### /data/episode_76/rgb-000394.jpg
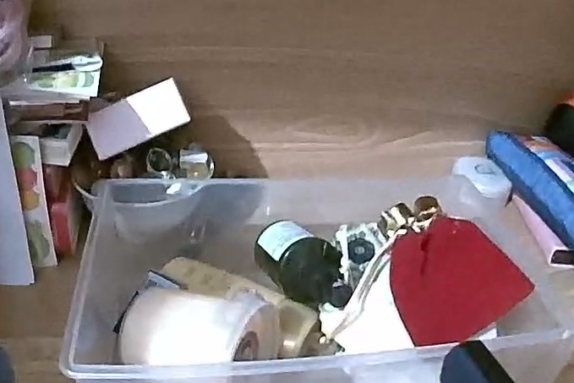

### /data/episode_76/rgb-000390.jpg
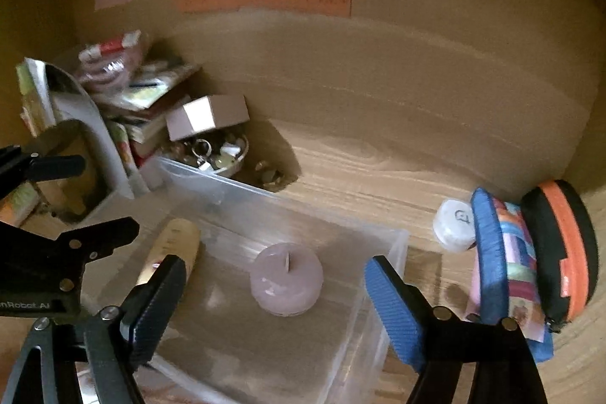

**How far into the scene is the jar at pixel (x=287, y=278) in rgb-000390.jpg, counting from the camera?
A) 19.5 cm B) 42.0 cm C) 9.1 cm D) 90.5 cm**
A) 19.5 cm

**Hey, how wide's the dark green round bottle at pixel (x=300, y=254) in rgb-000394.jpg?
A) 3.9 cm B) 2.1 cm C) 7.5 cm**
A) 3.9 cm

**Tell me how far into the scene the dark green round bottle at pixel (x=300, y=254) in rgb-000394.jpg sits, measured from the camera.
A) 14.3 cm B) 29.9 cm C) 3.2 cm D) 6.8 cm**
B) 29.9 cm

